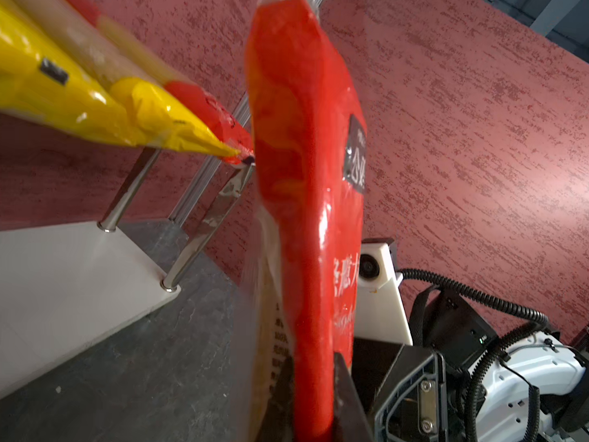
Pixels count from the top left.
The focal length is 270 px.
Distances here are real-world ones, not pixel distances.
Can you measure the point at (259, 79) to the point at (504, 94)?
80.9 cm
please estimate depth for the point at (153, 191)
76.4 cm
Which of these two is further from the camera: the point at (504, 94), the point at (259, 79)?
the point at (504, 94)
The point at (404, 400) is how far from the camera?
18.0 cm
